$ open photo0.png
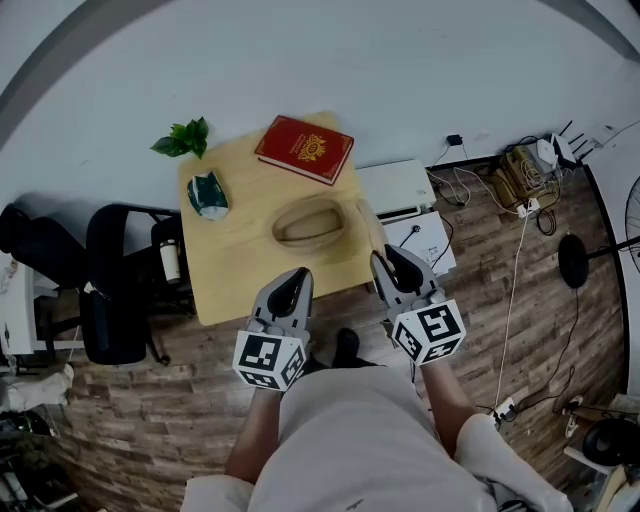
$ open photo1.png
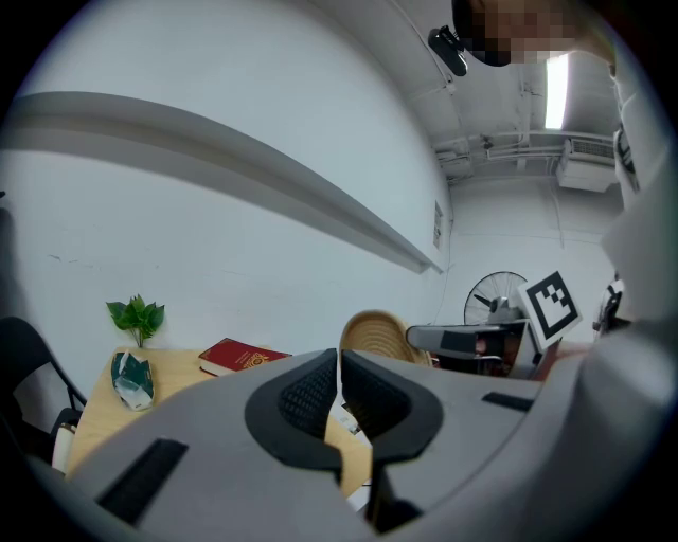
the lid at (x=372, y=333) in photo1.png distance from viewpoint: 0.219 metres
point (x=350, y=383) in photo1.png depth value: 0.089 metres
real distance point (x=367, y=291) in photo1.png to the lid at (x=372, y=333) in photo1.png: 0.944 metres
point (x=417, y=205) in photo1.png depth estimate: 1.307 metres
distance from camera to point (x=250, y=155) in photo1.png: 0.471 metres
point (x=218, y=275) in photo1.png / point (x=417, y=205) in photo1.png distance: 1.535 metres
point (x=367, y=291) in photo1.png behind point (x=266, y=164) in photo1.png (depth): 0.617 metres
